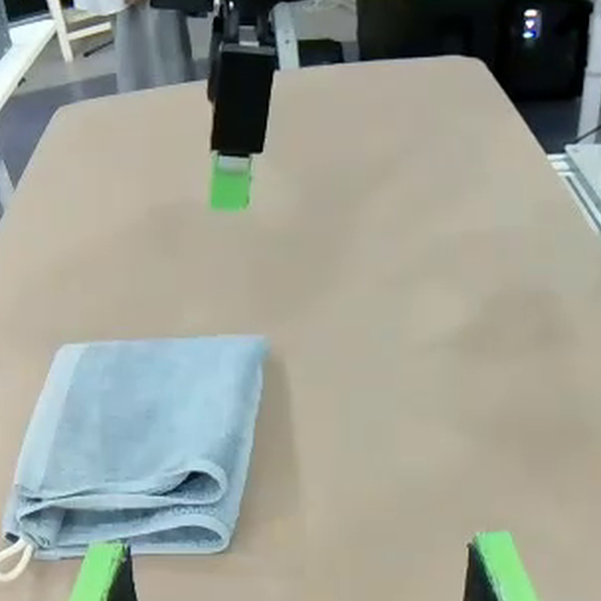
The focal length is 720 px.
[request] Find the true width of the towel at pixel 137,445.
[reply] 15.7 centimeters
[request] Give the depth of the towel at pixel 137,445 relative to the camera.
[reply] 47.6 centimeters
